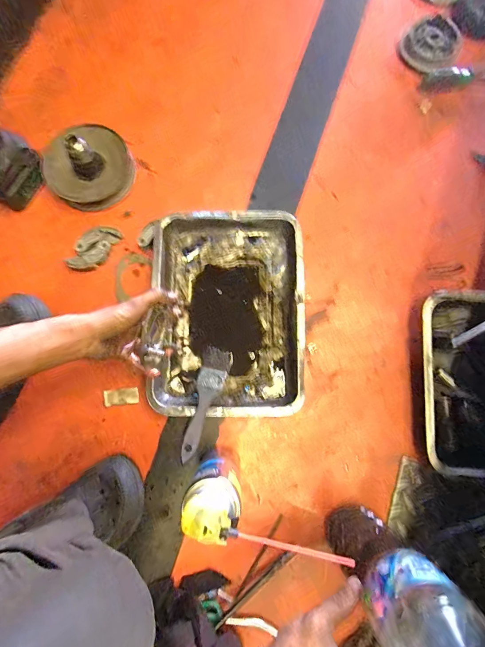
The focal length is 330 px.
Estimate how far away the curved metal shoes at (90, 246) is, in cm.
60.0
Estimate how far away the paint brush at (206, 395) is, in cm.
51.5
